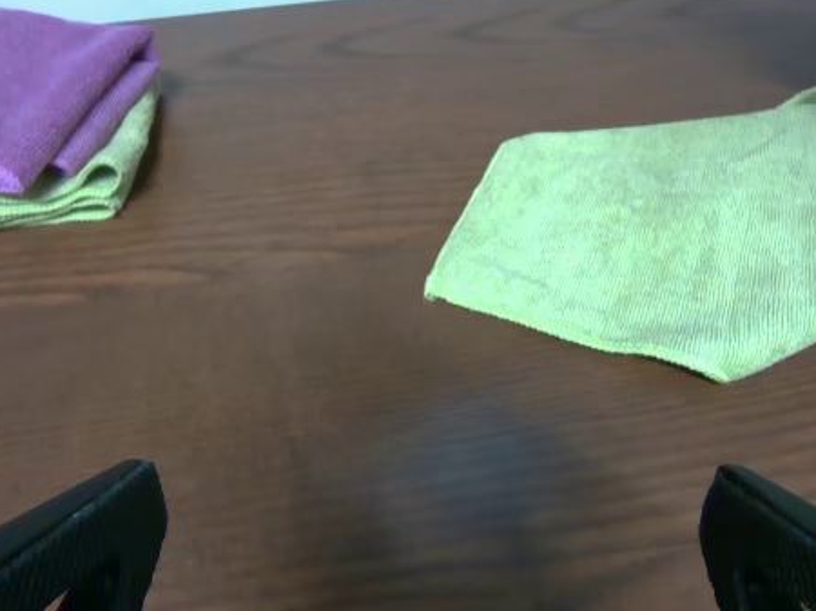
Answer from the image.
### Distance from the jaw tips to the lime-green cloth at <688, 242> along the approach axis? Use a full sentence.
Along where the gripper points, the separation between its tips and the lime-green cloth at <688, 242> is 231mm.

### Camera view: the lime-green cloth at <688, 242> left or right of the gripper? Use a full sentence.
With respect to the fingers, the lime-green cloth at <688, 242> is located on the right.

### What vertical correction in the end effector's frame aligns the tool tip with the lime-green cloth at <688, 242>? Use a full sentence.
The TCP, moving up or down in the end effector's frame to center on the lime-green cloth at <688, 242>, needs to go 48mm down.

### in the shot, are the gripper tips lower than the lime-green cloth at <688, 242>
Yes.

